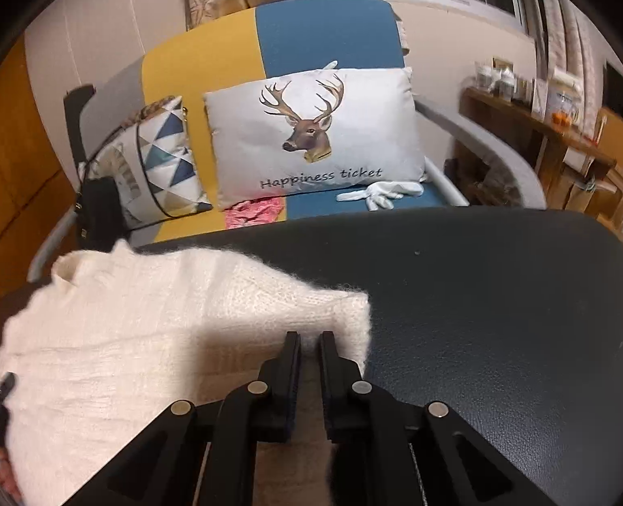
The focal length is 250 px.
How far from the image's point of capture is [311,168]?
52.6cm

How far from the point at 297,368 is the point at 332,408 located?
0.03m

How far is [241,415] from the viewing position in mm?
59

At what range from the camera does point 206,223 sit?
0.58 metres

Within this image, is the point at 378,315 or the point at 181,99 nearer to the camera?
the point at 378,315

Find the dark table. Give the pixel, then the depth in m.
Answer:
(499,298), 0.128 m

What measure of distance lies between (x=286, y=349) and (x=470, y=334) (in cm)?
10.4

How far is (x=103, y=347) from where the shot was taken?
0.12 meters

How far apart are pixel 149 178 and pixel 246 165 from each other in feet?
0.89

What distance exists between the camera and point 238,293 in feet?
0.48

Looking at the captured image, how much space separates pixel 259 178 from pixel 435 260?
0.47 metres

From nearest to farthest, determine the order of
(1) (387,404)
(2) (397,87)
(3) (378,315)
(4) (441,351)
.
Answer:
(1) (387,404) < (4) (441,351) < (3) (378,315) < (2) (397,87)

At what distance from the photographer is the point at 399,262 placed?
16.1cm

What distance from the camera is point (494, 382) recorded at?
94 mm

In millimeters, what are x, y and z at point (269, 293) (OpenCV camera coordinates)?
(-25, 24, 145)

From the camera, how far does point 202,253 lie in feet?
0.57

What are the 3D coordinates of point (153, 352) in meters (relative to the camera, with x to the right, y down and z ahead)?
(-0.098, 0.059, 0.122)
